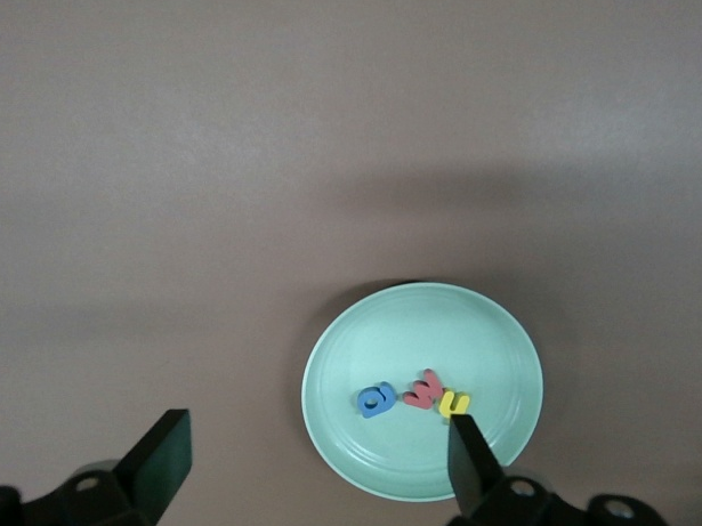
[request] Where along the depth axis is the surface at <393, 318>, counting from the camera? Answer in cm. No need to be exact.
[reply] 37 centimeters.
[request] Estimate the camera's range to the surface at <115, 81>. Answer in cm. No need to be exact.
[reply] 34 centimeters.
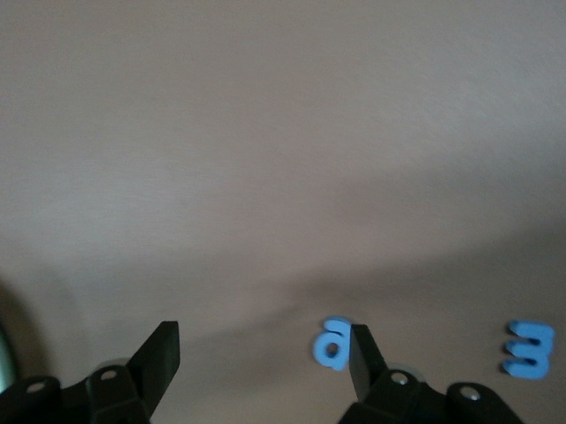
[request] Where along the depth axis is the surface at <498, 367>, counting from the camera? Answer in cm. No need to be exact.
[reply] 23 centimeters.
[request] Estimate the camera's range to the surface at <163, 242>. Answer in cm. No need to be exact.
[reply] 24 centimeters.
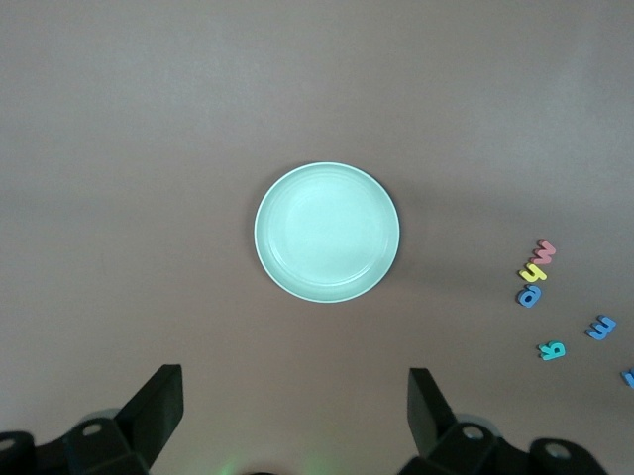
[request] Where along the depth axis is the surface at <32, 169>, counting from the camera? Answer in cm. No need to be exact.
[reply] 54 centimeters.
[request] Estimate the camera's range to the surface at <326, 401>. Answer in cm. No need to be exact.
[reply] 63 centimeters.
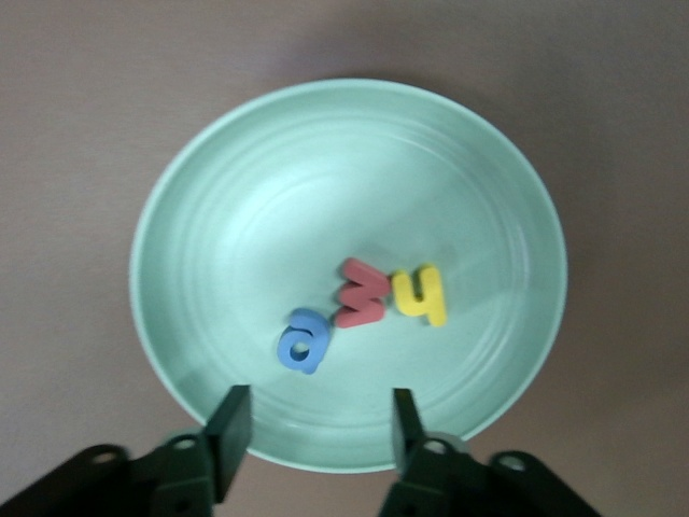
[request] Where along the depth axis is the surface at <634, 185>, counting from the camera? Answer in cm. No need to be exact.
[reply] 20 centimeters.
[request] Estimate the camera's range to the surface at <486, 86>. Answer in cm. No need to be exact.
[reply] 18 centimeters.
